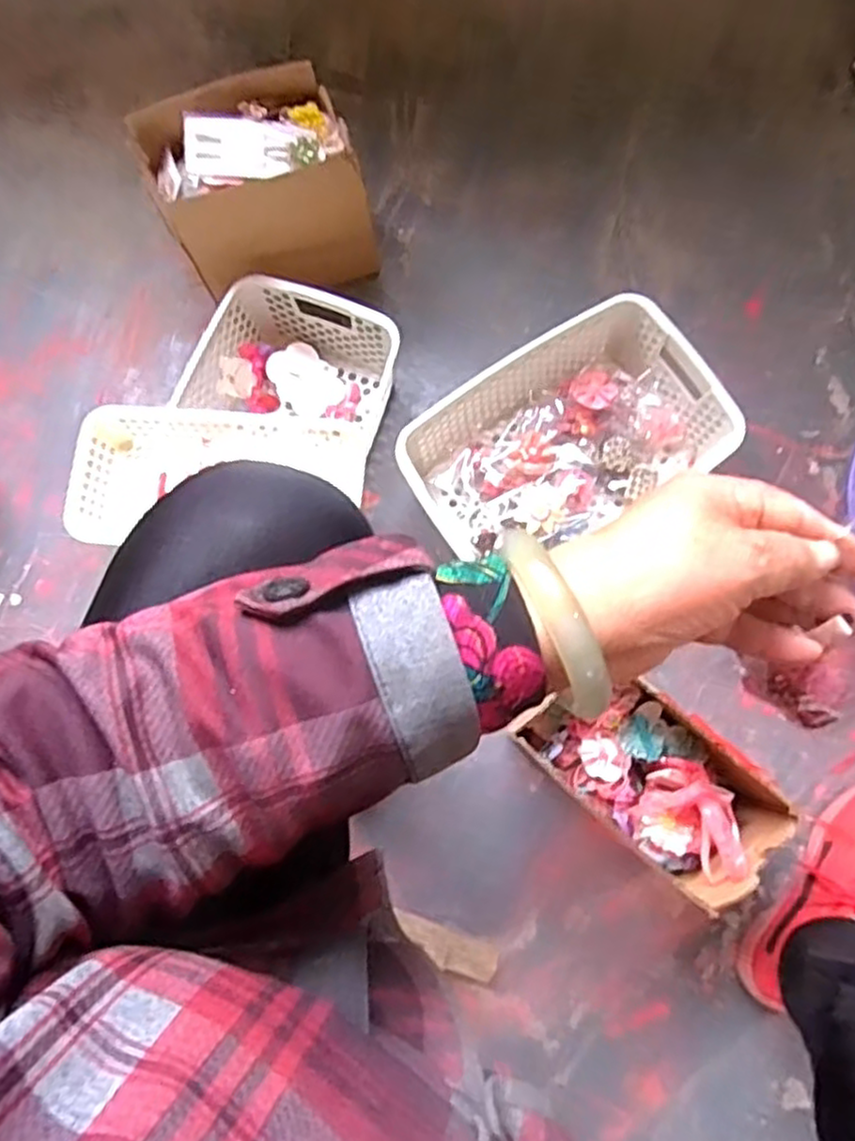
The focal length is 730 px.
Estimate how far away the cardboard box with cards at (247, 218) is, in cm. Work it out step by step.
Endpoints: (253, 69), (334, 290)
Actual size ≈ 24.6 cm
Size in the image = √((334 - 253)² + (290 - 69)²) = 235 px
Distance = focal length · actual size / size in the image = 730 · 24.6 / 235 = 76.4 cm
